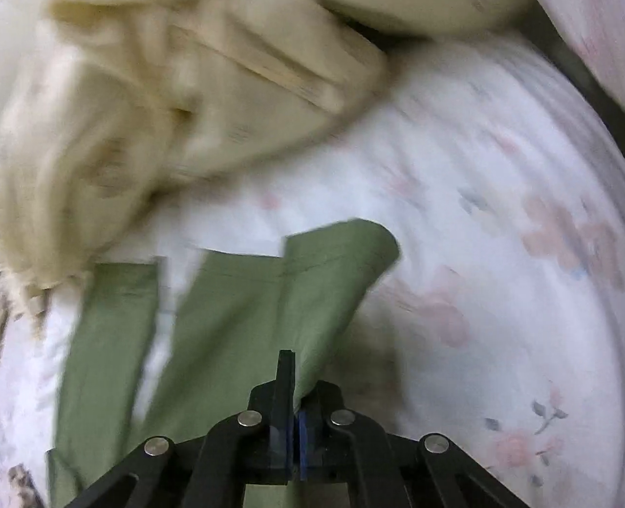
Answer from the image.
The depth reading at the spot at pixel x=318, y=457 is 6.4 cm.
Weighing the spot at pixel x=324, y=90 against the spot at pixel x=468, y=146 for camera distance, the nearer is the spot at pixel x=468, y=146.
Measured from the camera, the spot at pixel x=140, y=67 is 20.2 cm away.
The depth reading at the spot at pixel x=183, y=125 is 25.8 cm.
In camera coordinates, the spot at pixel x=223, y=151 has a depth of 26.4 cm.
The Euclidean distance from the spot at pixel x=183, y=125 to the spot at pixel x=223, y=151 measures 5.2 cm.
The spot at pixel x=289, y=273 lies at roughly 21.1 cm from the camera.
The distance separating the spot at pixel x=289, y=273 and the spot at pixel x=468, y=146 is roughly 17.1 cm.
